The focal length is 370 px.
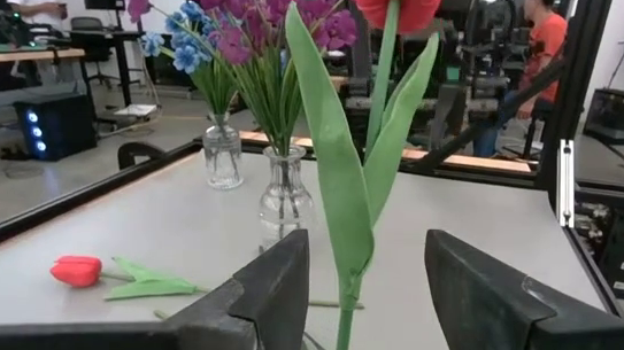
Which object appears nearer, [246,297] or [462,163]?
[246,297]

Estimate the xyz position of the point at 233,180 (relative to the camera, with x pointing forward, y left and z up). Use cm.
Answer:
(68.6, 14.1, -1.1)

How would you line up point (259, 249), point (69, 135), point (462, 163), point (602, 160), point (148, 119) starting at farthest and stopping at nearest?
point (148, 119) → point (69, 135) → point (602, 160) → point (462, 163) → point (259, 249)

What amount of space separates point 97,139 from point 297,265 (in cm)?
448.5

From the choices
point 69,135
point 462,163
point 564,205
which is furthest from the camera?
point 69,135

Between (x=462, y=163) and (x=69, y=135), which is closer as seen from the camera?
(x=462, y=163)

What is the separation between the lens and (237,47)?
36.4 centimetres

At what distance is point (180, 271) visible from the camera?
45.0 cm

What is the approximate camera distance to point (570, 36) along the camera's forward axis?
55.9 cm

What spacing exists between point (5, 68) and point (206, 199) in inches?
165.04

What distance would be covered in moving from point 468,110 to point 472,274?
372 millimetres

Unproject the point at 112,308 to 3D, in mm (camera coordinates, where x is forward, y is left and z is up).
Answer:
(391, 206, -138)

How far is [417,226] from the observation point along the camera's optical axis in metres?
0.55

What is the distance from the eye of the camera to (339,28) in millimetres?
384

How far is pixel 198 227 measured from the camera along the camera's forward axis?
21.60 inches

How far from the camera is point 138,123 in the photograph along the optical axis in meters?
4.68

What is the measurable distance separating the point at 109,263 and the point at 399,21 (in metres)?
0.46

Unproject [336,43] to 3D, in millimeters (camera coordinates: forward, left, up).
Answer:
(386, -25, 136)

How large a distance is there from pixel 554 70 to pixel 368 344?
0.53 metres

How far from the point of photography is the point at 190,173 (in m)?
0.75

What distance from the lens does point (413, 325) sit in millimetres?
365

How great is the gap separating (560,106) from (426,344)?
1.585ft

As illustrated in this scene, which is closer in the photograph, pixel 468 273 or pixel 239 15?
pixel 468 273
